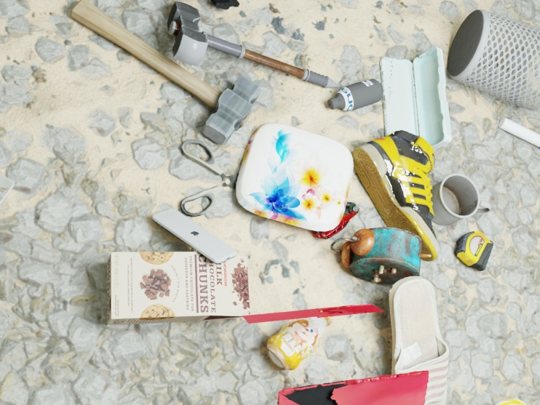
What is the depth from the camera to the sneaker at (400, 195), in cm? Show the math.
Edge pixels: (415, 135), (421, 259)
True size across the line of sight ~ 22.1 cm
Size in the image = sqrt((421 - 415)**2 + (259 - 135)**2) = 124 px
Focal length ~ 670 px
Distance = focal length * true size / size in the image = 670 * 22.1 / 124 = 119.4 cm
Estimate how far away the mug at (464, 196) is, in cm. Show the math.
Edge pixels: (433, 208), (489, 208)
True size across the line of sight ~ 10.4 cm
Size in the image = 489 - 433 = 56 px
Distance = focal length * true size / size in the image = 670 * 10.4 / 56 = 124.4 cm
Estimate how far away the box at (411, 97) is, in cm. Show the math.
Edge pixels: (430, 48), (439, 147)
True size across the line of sight ~ 18.6 cm
Size in the image = sqrt((439 - 430)**2 + (147 - 48)**2) = 99 px
Distance = focal length * true size / size in the image = 670 * 18.6 / 99 = 125.9 cm
